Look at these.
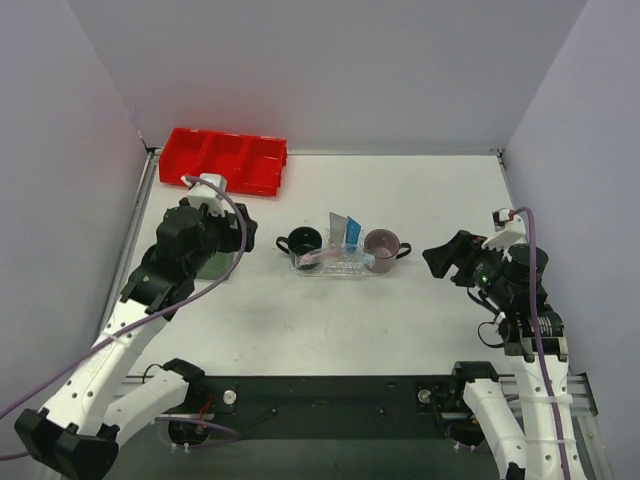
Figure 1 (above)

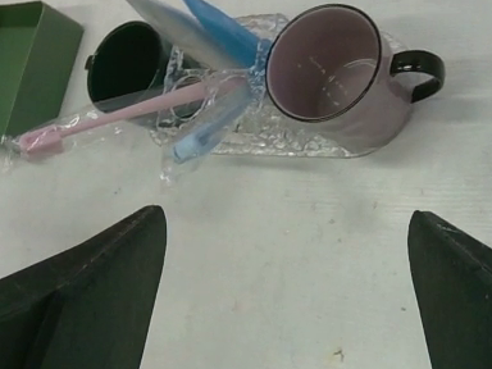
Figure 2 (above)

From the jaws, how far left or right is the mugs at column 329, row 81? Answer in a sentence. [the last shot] The sideways correction needed to align the end effector with the mugs at column 329, row 81 is 0.033 m to the right.
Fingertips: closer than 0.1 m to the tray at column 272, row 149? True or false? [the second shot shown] False
